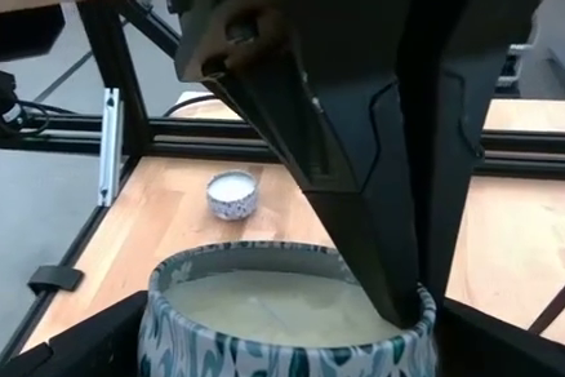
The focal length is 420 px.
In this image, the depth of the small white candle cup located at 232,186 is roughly 49.6 cm.
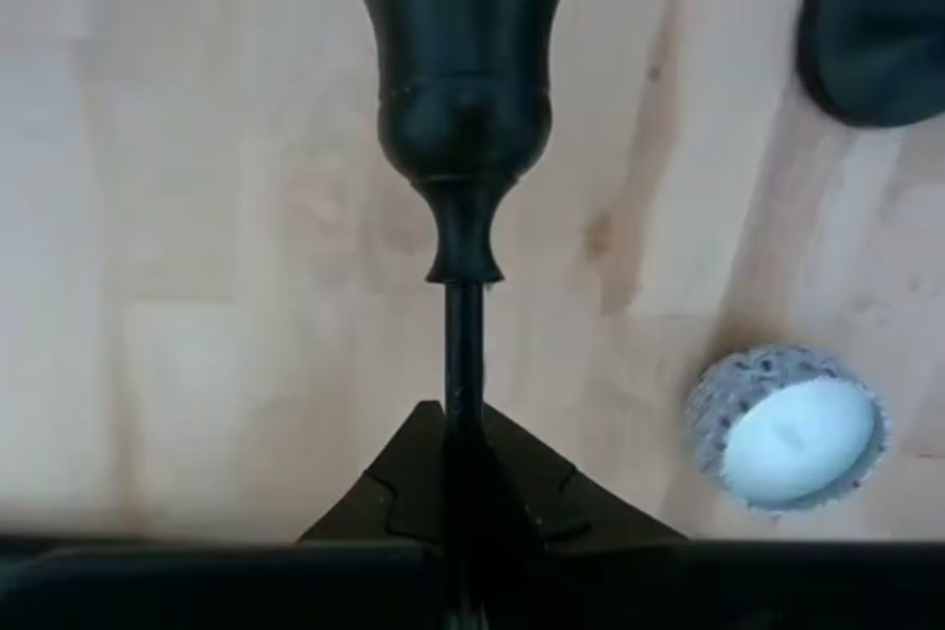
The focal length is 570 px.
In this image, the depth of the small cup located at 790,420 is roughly 20.4 cm.
